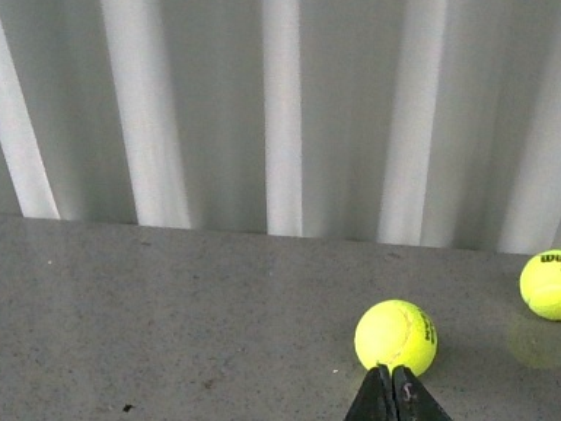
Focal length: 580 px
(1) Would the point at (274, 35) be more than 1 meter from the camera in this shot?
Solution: no
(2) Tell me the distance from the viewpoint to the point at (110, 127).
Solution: 67.4 centimeters
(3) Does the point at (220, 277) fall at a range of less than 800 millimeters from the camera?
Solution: yes
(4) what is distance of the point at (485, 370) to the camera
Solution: 47.8 centimeters
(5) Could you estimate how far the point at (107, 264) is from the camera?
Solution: 63.0 centimeters
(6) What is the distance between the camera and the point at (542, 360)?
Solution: 49.0 centimeters
